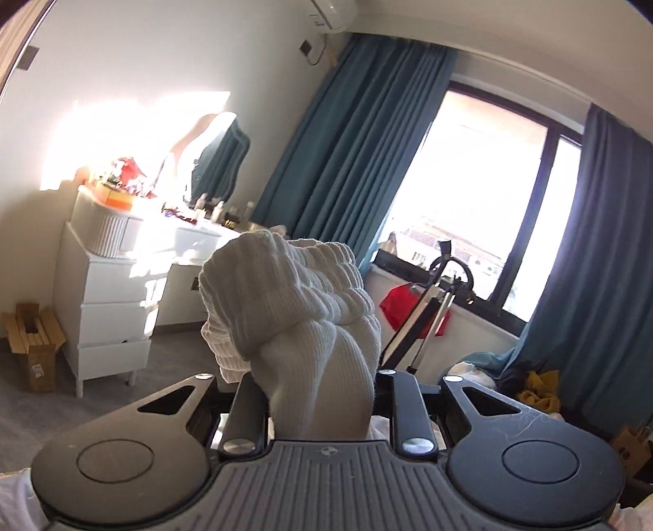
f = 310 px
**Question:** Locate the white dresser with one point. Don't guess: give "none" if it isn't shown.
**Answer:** (106, 294)

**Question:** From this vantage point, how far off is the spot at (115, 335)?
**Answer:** About 3.0ft from the camera.

